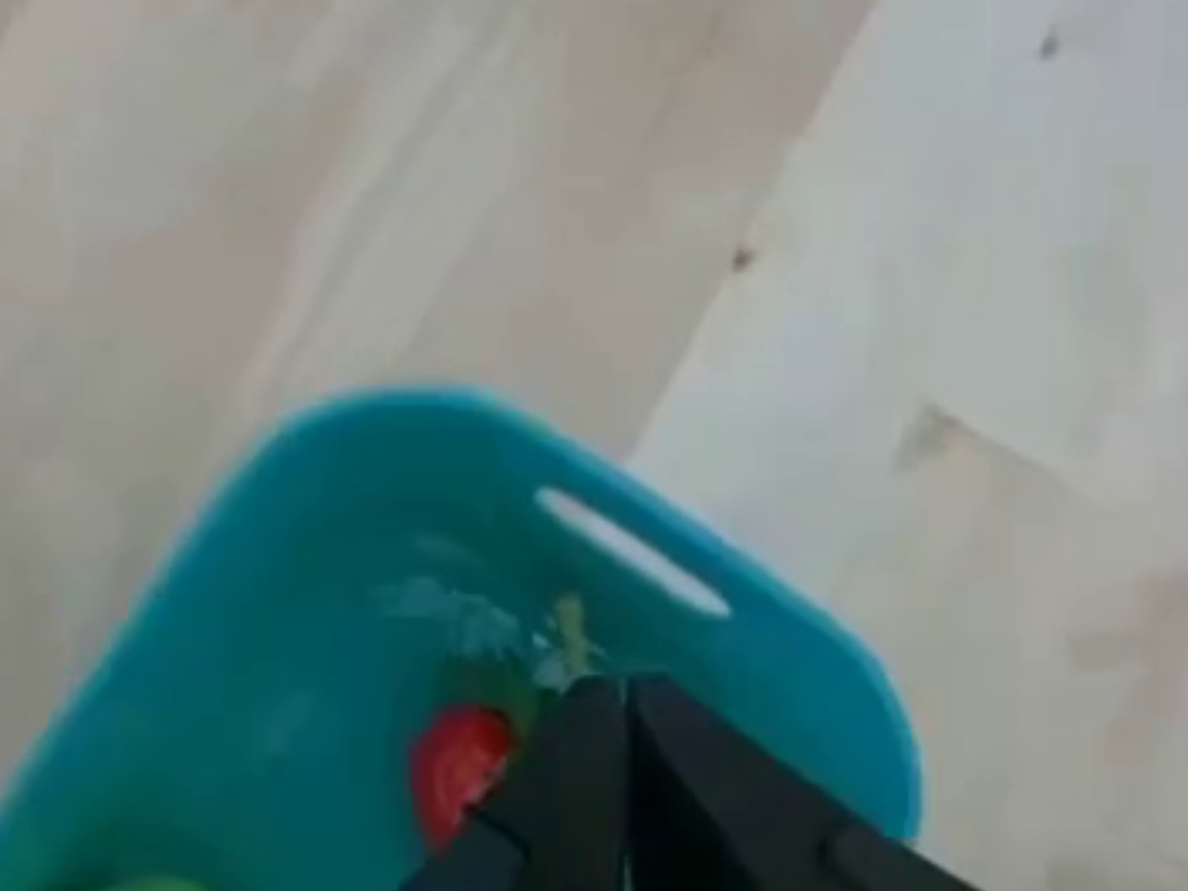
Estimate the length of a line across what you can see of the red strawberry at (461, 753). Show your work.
Real size ≈ 2.1 cm
Opposite edges: (419, 811), (493, 710)
Apparent size = sqrt((493 - 419)^2 + (811 - 710)^2) = 125 px
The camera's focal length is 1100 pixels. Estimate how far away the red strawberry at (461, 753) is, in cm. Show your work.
Depth = focal length * real size / apparent size = 1100 * 2.1 / 125 = 18.5 cm
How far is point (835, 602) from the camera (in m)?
0.210
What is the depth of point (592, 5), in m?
0.215
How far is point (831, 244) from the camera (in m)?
0.217
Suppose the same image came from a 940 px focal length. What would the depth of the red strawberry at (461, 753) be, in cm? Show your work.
Depth = focal length * real size / apparent size = 940 * 2.1 / 125 = 15.8 cm
